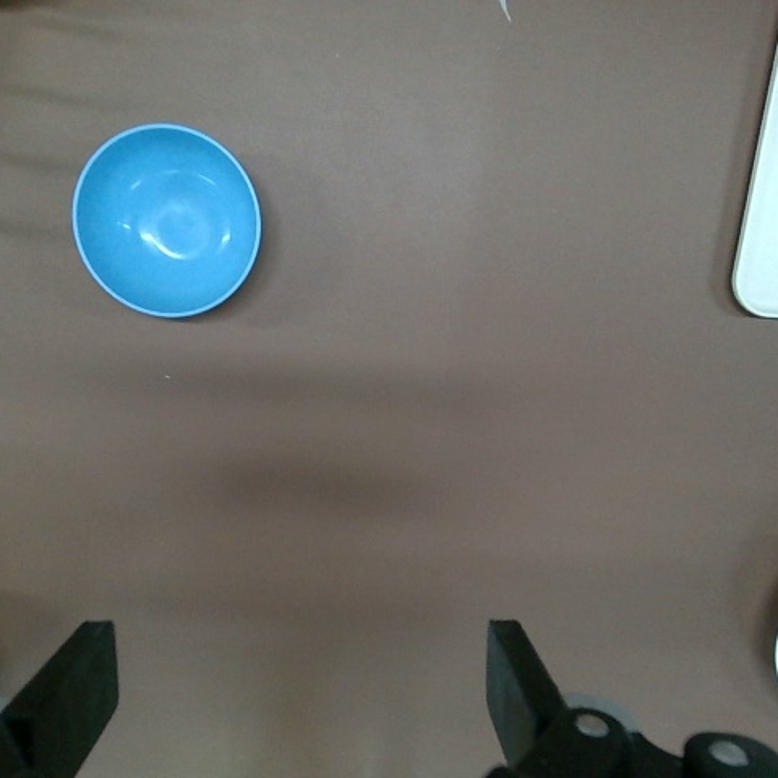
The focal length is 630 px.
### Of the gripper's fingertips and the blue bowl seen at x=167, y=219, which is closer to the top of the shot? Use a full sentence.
The blue bowl seen at x=167, y=219 is closer to the top edge than the gripper's fingertips.

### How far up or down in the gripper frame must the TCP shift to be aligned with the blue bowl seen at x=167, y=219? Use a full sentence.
According to the wrist camera, the blue bowl sits relative to the claw's center line at 17.1 centimetres up.

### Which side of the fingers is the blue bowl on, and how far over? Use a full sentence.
To line the gripper up with the blue bowl, it needs to move 12.9 centimetres left.

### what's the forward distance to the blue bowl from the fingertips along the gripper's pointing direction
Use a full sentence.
The gripper's remaining advance to be level with the blue bowl is 34.3 centimetres.

